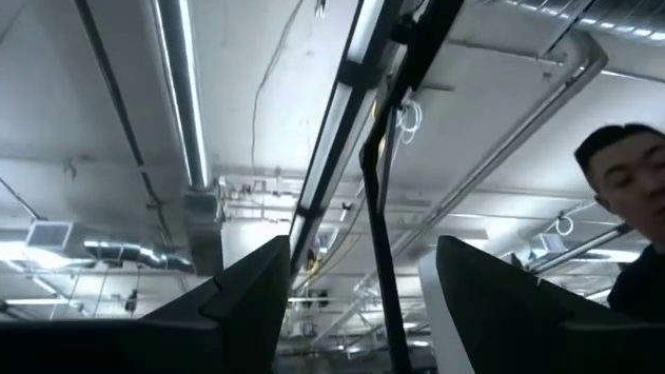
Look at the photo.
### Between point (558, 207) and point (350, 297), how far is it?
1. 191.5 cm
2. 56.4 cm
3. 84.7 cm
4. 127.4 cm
1

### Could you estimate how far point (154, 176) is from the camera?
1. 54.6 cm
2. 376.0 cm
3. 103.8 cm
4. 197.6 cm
4

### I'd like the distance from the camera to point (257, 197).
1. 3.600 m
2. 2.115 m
2

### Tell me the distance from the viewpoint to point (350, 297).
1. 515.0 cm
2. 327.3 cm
2

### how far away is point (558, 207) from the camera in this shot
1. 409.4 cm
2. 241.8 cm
2

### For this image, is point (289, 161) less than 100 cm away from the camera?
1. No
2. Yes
1

